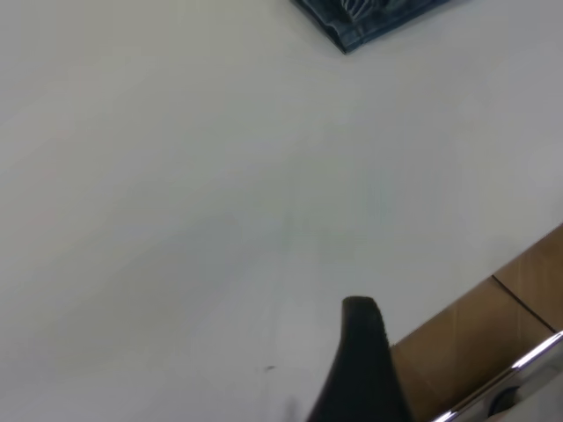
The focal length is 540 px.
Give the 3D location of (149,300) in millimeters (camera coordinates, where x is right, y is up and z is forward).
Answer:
(-101, -61, 398)

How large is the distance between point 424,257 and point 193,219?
179mm

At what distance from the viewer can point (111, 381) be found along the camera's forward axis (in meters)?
0.381

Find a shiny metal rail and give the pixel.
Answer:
[519, 369]

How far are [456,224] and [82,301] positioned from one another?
28.7cm

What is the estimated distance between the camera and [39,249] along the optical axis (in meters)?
0.409

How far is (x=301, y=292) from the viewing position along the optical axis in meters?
0.402

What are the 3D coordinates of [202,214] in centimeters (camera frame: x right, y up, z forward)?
(-6.5, 0.2, 41.6)

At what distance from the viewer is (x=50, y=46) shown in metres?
0.464

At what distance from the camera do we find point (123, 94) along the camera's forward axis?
0.449 metres

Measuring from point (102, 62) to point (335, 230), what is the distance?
24.3 cm

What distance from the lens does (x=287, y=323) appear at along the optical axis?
1.302 ft

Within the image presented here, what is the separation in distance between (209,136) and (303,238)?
0.373 feet

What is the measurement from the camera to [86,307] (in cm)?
39.6

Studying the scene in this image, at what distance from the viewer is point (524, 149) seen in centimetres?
43.5
